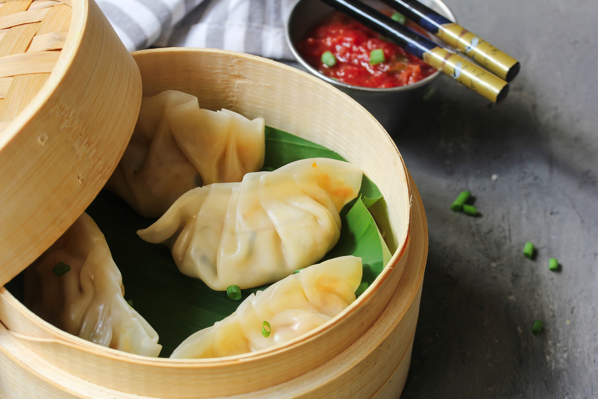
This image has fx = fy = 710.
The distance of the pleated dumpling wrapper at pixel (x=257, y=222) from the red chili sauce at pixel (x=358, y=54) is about one hundred thirty-five millimetres.
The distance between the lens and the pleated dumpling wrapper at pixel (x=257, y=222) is two hundred sixty-seven millimetres.
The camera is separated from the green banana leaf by two hundred sixty-four millimetres.
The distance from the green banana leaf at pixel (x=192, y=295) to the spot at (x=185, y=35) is one hundred eighty-three millimetres.
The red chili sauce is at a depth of three hundred sixty-two millimetres.
